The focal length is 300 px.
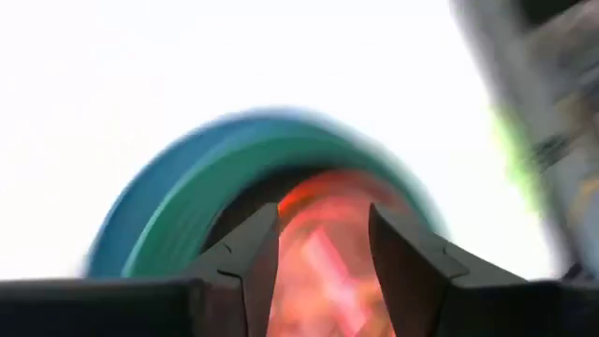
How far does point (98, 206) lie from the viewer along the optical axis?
0.188m

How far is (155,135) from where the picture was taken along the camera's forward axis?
21.0 centimetres

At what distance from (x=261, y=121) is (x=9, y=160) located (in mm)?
155

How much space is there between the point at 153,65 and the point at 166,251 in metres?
0.134

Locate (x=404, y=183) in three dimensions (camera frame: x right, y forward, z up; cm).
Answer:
(10.1, 29.9, -1.3)

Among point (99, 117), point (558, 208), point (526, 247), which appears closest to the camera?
point (99, 117)

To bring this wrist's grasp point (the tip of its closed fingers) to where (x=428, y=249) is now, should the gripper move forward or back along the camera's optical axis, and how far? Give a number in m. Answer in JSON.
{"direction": "back", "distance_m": 0.039}

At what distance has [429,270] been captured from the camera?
0.221 feet

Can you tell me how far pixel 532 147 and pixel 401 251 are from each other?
44.4 cm

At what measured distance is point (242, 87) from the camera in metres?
0.246

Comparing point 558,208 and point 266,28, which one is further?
point 558,208

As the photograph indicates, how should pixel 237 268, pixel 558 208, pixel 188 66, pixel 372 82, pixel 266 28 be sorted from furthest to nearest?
pixel 558 208 > pixel 372 82 > pixel 266 28 > pixel 188 66 > pixel 237 268

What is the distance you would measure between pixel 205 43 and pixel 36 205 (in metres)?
0.157

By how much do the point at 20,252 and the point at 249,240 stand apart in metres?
0.176

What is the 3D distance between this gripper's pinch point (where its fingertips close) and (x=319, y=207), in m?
0.121

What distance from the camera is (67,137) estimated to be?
0.615 ft

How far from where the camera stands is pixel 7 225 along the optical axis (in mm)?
168

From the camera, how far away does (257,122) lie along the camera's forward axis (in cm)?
23.4

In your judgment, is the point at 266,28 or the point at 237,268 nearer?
the point at 237,268

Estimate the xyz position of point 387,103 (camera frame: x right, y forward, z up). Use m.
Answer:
(0.088, 0.313, 0.068)

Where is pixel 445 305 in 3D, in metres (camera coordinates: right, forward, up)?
(0.030, 0.062, -0.028)

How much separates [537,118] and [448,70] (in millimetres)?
176

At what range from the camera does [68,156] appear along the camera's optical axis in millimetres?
186

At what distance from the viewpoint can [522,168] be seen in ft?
1.304

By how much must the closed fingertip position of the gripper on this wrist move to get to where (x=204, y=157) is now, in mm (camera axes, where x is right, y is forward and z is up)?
(-74, 89, 26)

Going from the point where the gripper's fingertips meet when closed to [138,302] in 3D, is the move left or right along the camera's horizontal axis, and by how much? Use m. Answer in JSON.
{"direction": "left", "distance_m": 0.029}

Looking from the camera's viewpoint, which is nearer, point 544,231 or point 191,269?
point 191,269
